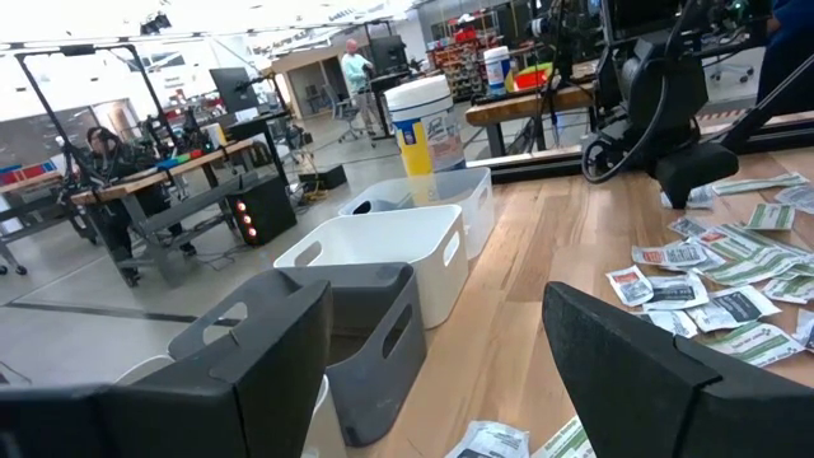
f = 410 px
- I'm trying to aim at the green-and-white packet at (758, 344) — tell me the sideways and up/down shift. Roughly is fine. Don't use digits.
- Right: twenty-four centimetres / down: twelve centimetres
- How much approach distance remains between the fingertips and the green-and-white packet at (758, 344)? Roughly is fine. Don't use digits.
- Fifteen centimetres
